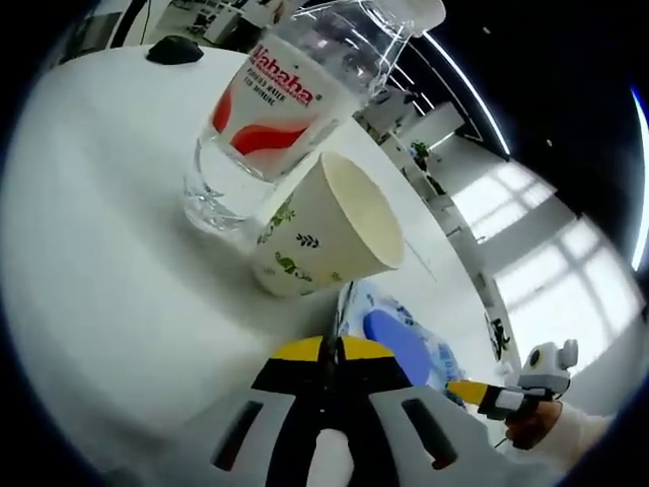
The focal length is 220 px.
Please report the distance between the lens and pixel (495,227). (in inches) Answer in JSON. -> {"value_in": 106.9}
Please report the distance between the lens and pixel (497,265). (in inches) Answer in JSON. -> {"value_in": 91.3}
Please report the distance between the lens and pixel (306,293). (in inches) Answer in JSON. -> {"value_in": 5.1}
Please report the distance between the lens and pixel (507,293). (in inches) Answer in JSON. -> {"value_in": 76.6}
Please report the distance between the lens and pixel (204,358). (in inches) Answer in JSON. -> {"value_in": 3.3}
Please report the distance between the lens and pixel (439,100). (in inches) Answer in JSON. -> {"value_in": 171.4}
